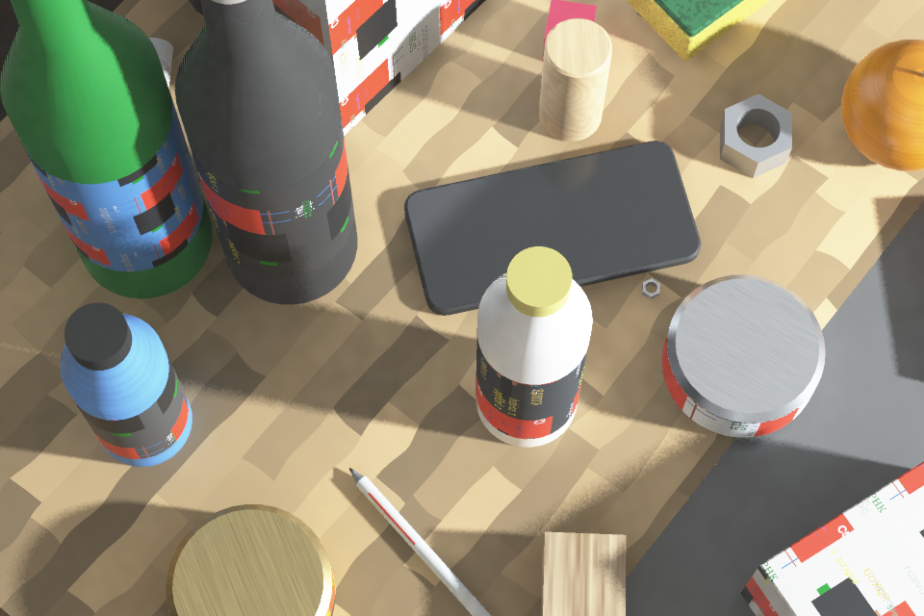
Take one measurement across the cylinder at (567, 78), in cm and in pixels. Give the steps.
Real size ≈ 3.6 cm
Edge pixels: (542, 75), (607, 84)
Size in the image = √((607 − 542)² + (84 − 75)²) = 66 px
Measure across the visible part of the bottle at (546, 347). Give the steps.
Real size ≈ 5.4 cm
Edge pixels: (476, 344), (587, 349)
Size in the image = √((587 − 476)² + (349 − 344)²) = 111 px
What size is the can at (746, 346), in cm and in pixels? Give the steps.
Real size ≈ 8.8 cm
Edge pixels: (706, 428), (779, 283)
Size in the image = √((779 − 706)² + (428 − 283)²) = 162 px
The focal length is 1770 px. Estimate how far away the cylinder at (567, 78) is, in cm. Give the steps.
Distance from the camera = focal length × real size ÷ size in the image = 1770 × 3.6 ÷ 66 = 96.5 cm
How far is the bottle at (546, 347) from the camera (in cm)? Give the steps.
Distance from the camera = focal length × real size ÷ size in the image = 1770 × 5.4 ÷ 111 = 86.1 cm
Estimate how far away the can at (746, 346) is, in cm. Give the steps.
Distance from the camera = focal length × real size ÷ size in the image = 1770 × 8.8 ÷ 162 = 96.1 cm
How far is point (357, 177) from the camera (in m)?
1.024
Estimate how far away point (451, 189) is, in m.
1.012
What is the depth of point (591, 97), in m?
0.985
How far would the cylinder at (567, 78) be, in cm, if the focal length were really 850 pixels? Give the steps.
Distance from the camera = focal length × real size ÷ size in the image = 850 × 3.6 ÷ 66 = 46.4 cm
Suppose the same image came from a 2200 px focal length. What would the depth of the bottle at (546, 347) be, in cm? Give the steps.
Distance from the camera = focal length × real size ÷ size in the image = 2200 × 5.4 ÷ 111 = 107.0 cm
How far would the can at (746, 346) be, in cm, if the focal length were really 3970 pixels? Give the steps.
Distance from the camera = focal length × real size ÷ size in the image = 3970 × 8.8 ÷ 162 = 215.7 cm
